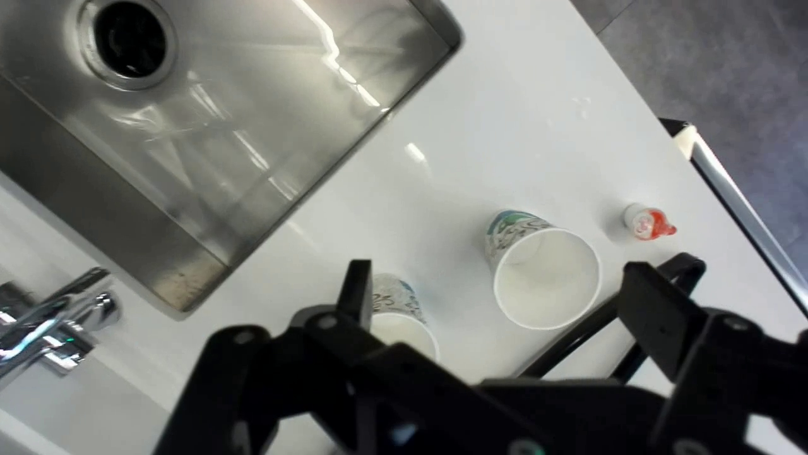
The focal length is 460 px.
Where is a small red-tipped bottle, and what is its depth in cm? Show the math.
Pixel: (647, 221)
Edge pixels: (645, 240), (653, 208)
Size in pixels = sqrt((653 - 645)**2 + (240 - 208)**2) = 33 px
Actual size ~ 3.3 cm
Depth = focal length * actual size / size in pixels = 460 * 3.3 / 33 = 46.0 cm
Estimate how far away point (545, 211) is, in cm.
47.1
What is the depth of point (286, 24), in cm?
56.1
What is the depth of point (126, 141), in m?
0.60
